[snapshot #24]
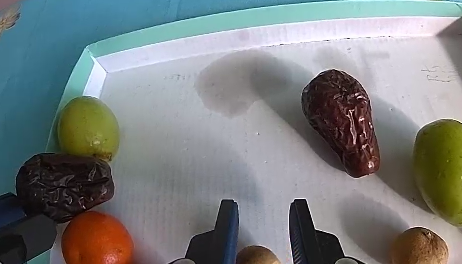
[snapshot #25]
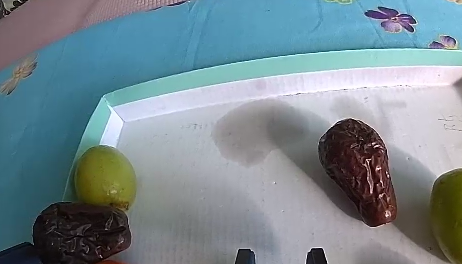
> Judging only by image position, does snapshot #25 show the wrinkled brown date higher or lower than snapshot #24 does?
lower
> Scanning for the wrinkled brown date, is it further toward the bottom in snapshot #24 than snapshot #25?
no
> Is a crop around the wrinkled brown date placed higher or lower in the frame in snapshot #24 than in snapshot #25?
higher
